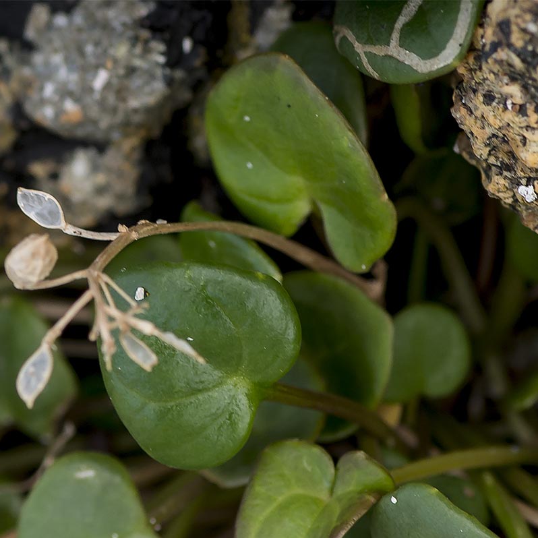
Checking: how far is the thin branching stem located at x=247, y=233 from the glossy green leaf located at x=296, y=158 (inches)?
0.3
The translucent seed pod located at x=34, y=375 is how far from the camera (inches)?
3.2
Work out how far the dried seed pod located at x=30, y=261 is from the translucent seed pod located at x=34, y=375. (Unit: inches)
0.3
